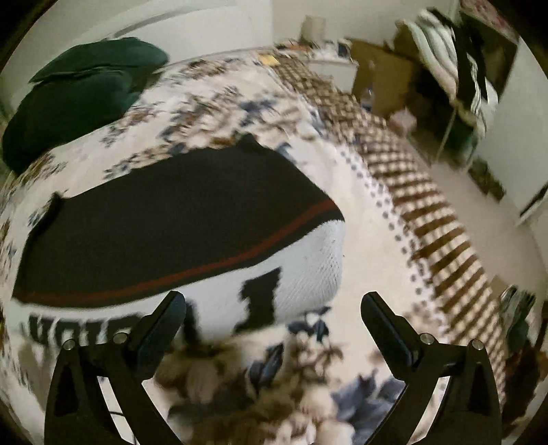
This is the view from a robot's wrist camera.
> closer one? the surface at (363,256) / the surface at (348,334)
The surface at (348,334).
> Find which of the surface at (444,301) and the surface at (386,394) lies farther from the camera.
The surface at (444,301).
> Measure how far the surface at (413,239) and the surface at (368,229) are from each other. A rough figure will do. Spell it out.
Eighty millimetres.
> I want to know how far the surface at (386,394) is from the surface at (374,384). A rough figure will do. Spell it out.
Twenty-six millimetres.
